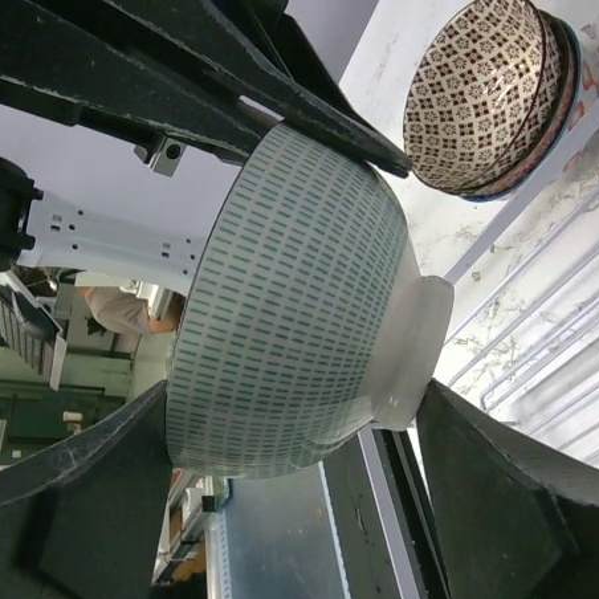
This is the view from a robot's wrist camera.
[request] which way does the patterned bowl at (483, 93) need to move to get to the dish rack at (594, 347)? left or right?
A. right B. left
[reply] A. right
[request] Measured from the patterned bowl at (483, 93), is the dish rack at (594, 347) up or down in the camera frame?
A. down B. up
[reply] A. down
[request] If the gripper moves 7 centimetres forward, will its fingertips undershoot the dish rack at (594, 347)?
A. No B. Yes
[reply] B. Yes
